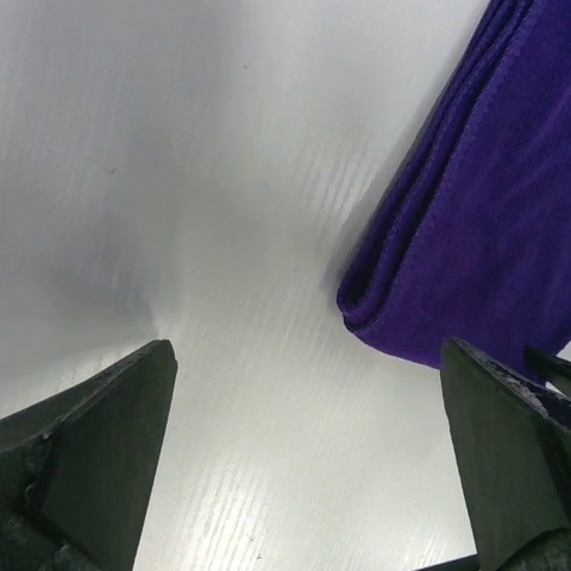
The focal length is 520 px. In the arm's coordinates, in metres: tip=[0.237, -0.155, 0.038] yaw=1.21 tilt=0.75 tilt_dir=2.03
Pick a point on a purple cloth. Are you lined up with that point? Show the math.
Purple cloth: pixel (529, 184)
Going straight down, the gripper lands at: (258, 315)
Gap right in the picture ≈ 0.125 m
Gap up in the picture ≈ 0.033 m
Picture right, in the arm's axes = (cos(yaw), sin(yaw)) = (cos(1.21), sin(1.21)) = (0.353, 0.936)
Picture up, in the arm's axes = (-sin(yaw), cos(yaw)) = (-0.936, 0.353)
Move = gap right * picture right + gap up * picture up = 0.125 * (0.353, 0.936) + 0.033 * (-0.936, 0.353) = (0.013, 0.129) m
Target = tip + move = (0.237, -0.155) + (0.013, 0.129) = (0.250, -0.026) m
Length of the move = sqrt(0.013^2 + 0.129^2) = 0.130 m
Lined up (within 0.02 m)? 0.130 >= 0.02, so no
